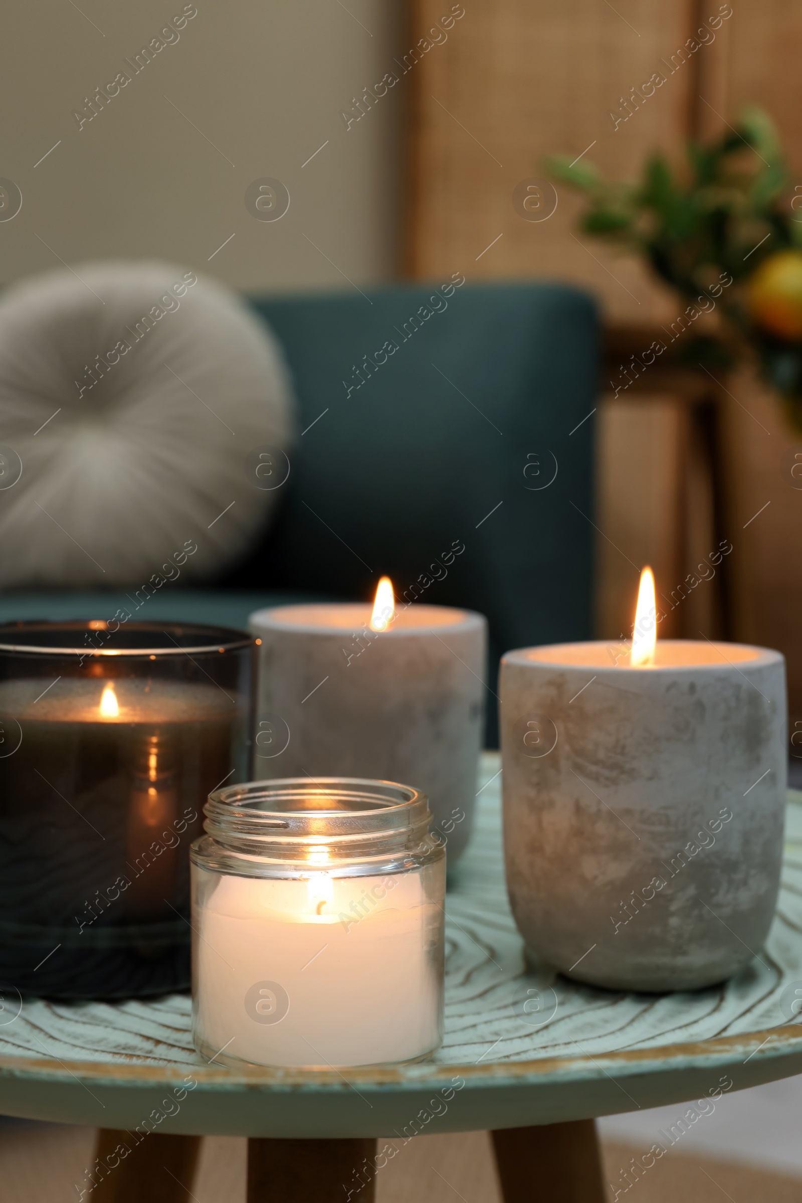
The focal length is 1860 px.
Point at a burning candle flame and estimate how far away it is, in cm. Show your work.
Location: (644, 621)
Endpoints: (641, 664), (648, 568)
Apparent size = √((648 − 641)² + (664 − 568)²) = 96 px
Real size ≈ 2.8 cm
Distance from the camera = focal length × real size / apparent size = 1860 × 2.8 / 96 = 54.2 cm
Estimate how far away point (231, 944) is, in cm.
46.7
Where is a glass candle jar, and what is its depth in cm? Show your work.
Location: (318, 924)
Endpoints: (313, 1066), (323, 777)
Apparent size = √((323 − 313)² + (1066 − 777)²) = 289 px
Real size ≈ 7.3 cm
Distance from the camera = focal length × real size / apparent size = 1860 × 7.3 / 289 = 47.0 cm
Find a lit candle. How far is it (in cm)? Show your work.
Location: (643, 804)
Endpoints: (643, 573), (647, 988)
Apparent size = √((647 − 643)² + (988 − 573)²) = 415 px
Real size ≈ 11.5 cm
Distance from the camera = focal length × real size / apparent size = 1860 × 11.5 / 415 = 51.5 cm
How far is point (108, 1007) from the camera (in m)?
0.51
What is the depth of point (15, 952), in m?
0.51
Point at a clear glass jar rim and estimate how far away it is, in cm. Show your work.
Location: (317, 818)
Endpoints: (203, 809), (427, 806)
Apparent size = √((427 − 203)² + (809 − 806)²) = 224 px
Real size ≈ 5.8 cm
Distance from the camera = focal length × real size / apparent size = 1860 × 5.8 / 224 = 48.2 cm
